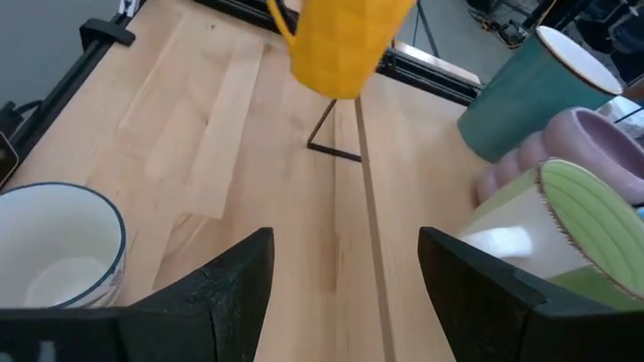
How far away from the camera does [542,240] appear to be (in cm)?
16.2

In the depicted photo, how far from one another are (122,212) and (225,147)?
145mm

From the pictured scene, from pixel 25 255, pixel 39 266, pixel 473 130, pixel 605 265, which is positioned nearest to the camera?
pixel 605 265

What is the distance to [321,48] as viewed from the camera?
10.50 inches

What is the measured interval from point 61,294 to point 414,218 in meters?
0.299

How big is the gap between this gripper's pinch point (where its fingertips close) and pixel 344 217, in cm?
32.9

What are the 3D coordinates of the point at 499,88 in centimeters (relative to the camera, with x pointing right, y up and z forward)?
(18.3, 9.6, 33.1)

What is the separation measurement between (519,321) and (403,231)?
200 mm

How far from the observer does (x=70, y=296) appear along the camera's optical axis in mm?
271

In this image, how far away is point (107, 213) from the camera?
224mm

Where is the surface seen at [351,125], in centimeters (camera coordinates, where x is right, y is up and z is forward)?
(5.4, 9.8, 55.1)

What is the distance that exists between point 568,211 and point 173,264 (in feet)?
1.085

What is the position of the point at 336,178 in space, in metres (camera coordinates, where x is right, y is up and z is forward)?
(0.024, 0.008, 0.469)

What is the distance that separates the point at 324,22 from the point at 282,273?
0.250m

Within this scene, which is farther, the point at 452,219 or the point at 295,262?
the point at 295,262

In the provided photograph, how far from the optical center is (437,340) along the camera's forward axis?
21.8 cm

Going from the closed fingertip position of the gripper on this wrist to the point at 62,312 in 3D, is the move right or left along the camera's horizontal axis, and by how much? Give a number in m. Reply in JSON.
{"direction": "left", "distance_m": 0.039}

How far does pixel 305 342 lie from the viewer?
329 mm

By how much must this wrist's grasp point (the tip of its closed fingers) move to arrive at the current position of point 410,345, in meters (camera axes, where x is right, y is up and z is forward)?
(0.047, -0.084, 0.098)

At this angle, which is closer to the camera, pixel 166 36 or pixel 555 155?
pixel 555 155

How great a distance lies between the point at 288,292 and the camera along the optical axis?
350mm

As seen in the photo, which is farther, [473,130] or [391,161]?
[473,130]

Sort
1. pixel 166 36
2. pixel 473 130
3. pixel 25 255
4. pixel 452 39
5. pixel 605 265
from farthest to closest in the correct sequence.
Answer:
pixel 452 39 → pixel 166 36 → pixel 473 130 → pixel 25 255 → pixel 605 265

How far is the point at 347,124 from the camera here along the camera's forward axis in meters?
0.549

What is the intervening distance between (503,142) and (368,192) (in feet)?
0.582

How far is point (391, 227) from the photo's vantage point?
25.7cm

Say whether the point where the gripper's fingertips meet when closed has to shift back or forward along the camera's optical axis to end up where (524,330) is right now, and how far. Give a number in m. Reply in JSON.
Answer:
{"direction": "back", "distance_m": 0.048}
